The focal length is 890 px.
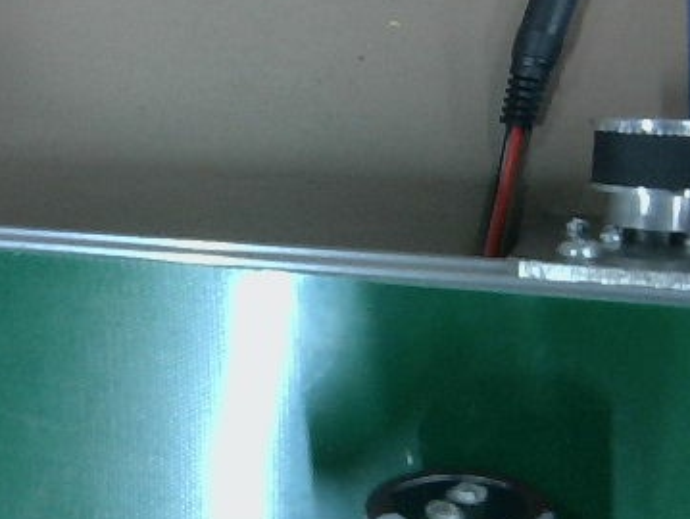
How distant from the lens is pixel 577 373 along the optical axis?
15.1 cm

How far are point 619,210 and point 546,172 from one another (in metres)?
0.05

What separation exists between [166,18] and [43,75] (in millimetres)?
42

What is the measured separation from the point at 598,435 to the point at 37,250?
114 mm

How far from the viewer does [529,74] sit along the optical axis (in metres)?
0.20

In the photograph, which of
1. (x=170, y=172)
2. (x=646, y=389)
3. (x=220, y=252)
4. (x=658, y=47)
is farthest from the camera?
(x=170, y=172)

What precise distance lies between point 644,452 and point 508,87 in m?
0.10

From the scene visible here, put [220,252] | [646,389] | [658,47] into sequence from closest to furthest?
[646,389] → [220,252] → [658,47]

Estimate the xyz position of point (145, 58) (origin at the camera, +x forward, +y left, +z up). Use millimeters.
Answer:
(243, 55, 55)

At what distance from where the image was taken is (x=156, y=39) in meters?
0.24

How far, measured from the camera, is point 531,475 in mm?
157

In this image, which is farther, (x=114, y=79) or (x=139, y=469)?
(x=114, y=79)

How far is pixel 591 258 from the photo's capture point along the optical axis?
154 millimetres

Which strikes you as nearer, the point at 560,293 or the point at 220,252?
the point at 560,293

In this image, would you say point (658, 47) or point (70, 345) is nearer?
point (70, 345)

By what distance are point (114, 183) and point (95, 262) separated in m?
0.08

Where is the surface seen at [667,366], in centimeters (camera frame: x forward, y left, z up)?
(14.7, -5.4, -1.8)

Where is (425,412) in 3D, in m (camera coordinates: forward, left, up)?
(0.161, -0.015, -0.028)

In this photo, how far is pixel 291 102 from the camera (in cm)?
23.2

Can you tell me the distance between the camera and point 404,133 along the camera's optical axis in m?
0.23

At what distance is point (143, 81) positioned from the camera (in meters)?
0.24

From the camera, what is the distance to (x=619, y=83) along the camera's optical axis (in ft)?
0.68

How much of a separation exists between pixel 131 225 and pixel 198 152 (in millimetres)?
30
